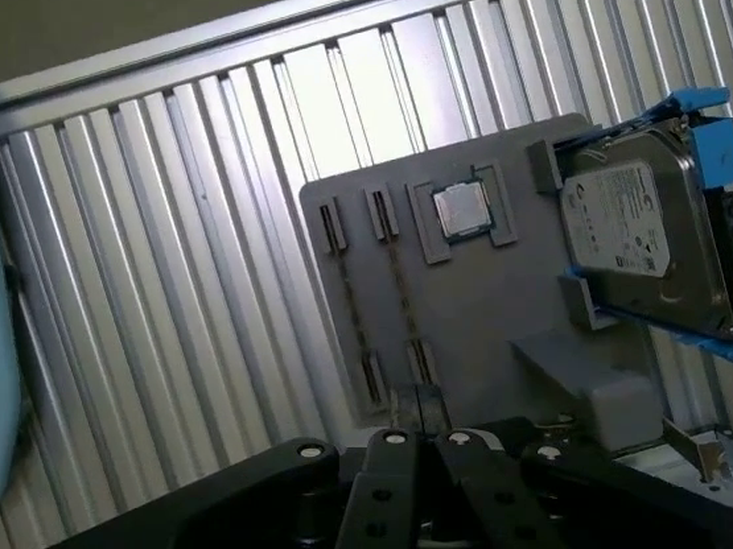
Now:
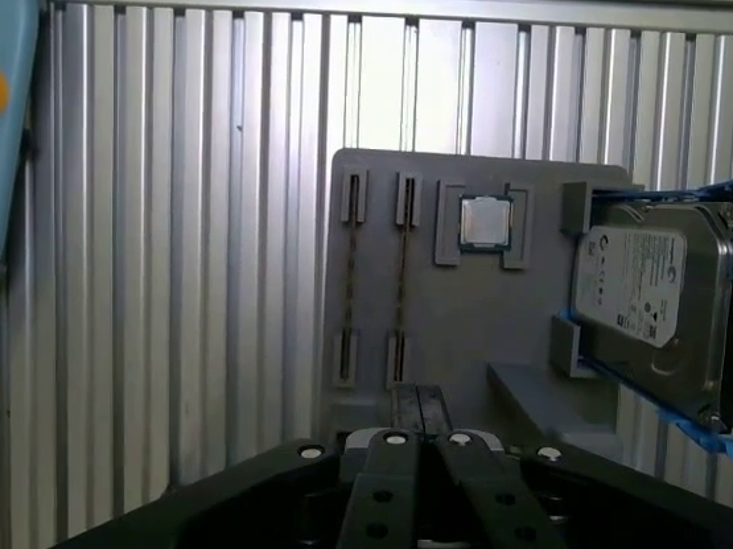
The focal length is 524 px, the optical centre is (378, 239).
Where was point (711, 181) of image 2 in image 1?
[668, 96]
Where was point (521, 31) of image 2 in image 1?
[436, 17]
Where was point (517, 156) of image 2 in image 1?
[473, 135]
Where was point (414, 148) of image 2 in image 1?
[373, 161]
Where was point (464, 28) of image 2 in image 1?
[382, 33]
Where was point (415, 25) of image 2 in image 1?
[335, 46]
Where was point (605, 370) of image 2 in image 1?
[623, 313]
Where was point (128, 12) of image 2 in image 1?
[67, 125]
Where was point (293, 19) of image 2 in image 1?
[220, 79]
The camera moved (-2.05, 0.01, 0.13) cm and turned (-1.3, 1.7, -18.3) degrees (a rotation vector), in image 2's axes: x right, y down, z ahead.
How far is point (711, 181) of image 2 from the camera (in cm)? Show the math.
In image 1: (668, 96)
Lens distortion: small
Corrected for the turn = (668, 96) rotated by (1.3, -1.7, 18.3) degrees = (681, 181)
Disparity in x = 681 - 711 = -30 px
Pixels from centre = 681 - 378 = 303 px
Depth = (focal length · move right - pixels from centre · move ahead) / disparity = (524 · (-2.05) - 303 · 0.13) / (-30) = (-1074.2 - 39.39) / (-30) = -1113.59 / (-30) = 37.1 cm
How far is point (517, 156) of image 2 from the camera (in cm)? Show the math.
In image 1: (473, 135)
Lens distortion: small
Corrected for the turn = (473, 135) rotated by (1.3, -1.7, 18.3) degrees = (487, 156)
Disparity in x = 487 - 517 = -30 px
Pixels from centre = 487 - 378 = 109 px
Depth = (focal length · move right - pixels from centre · move ahead) / disparity = (524 · (-2.05) - 109 · 0.13) / (-30) = (-1074.2 - 14.17) / (-30) = -1088.37 / (-30) = 36.3 cm
